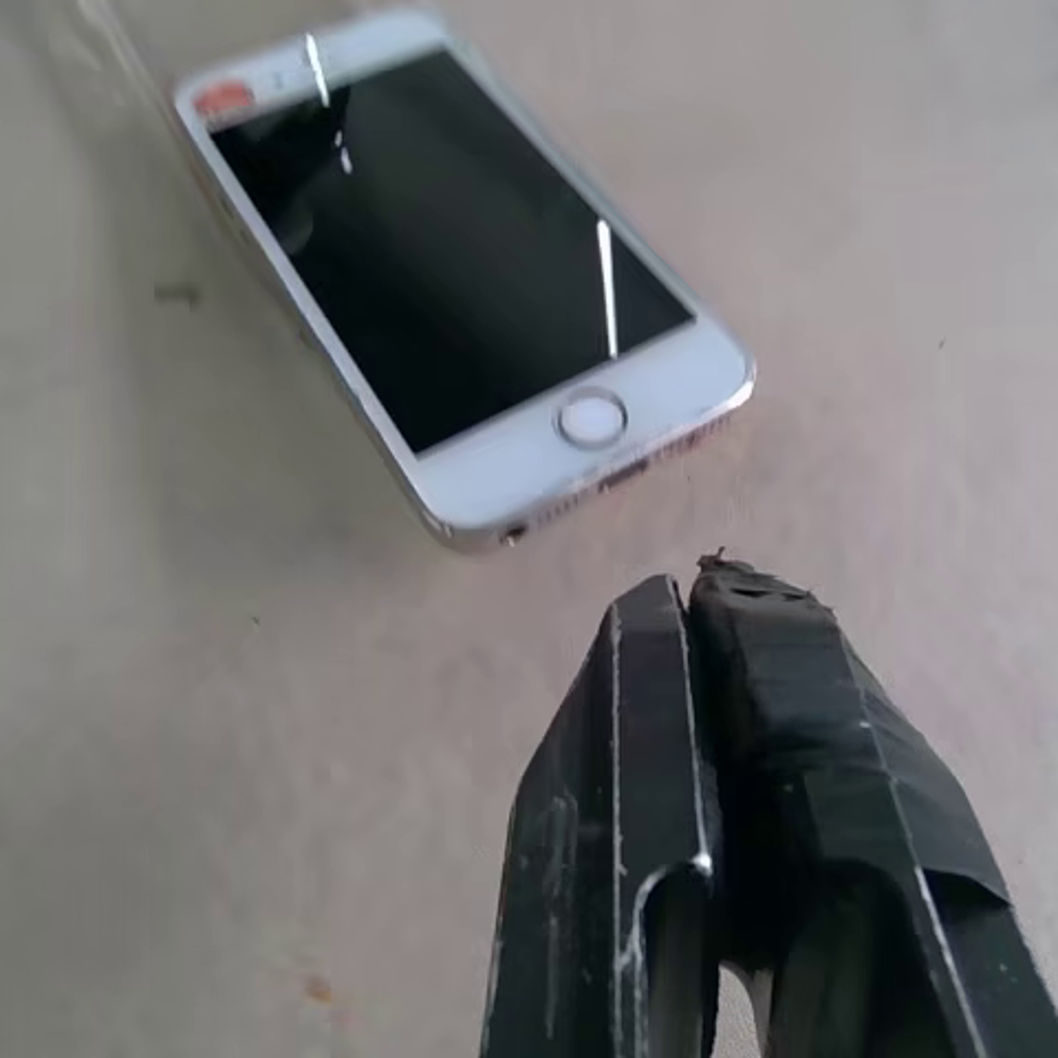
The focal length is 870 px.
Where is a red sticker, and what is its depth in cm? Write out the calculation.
Pixel: (223, 98)
Opposite edges: (194, 107), (250, 88)
Apparent size = √((250 − 194)² + (107 − 88)²) = 59 px
Actual size ≈ 1.2 cm
Depth = focal length × actual size / apparent size = 870 × 1.2 / 59 = 17.7 cm
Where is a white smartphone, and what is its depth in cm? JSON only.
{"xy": [521, 353], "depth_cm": 15.1}
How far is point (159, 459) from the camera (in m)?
0.150
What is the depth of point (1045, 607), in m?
0.147
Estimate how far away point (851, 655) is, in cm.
7.5
